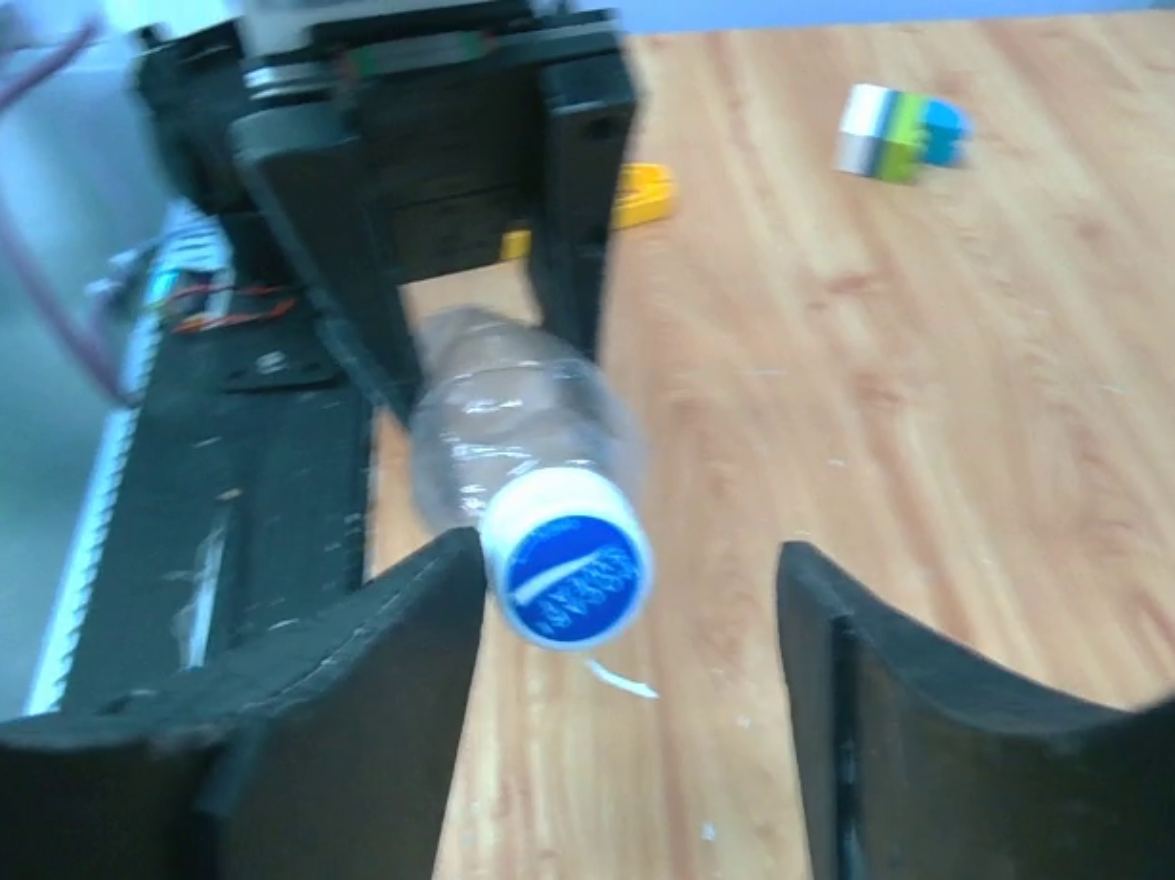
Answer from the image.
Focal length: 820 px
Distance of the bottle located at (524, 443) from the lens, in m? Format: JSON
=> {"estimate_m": 0.183}
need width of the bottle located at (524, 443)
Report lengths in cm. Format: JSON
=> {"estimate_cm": 5.4}
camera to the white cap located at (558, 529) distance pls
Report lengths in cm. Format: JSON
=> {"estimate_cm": 15.4}
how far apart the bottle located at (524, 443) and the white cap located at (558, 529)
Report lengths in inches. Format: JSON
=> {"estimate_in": 1.4}
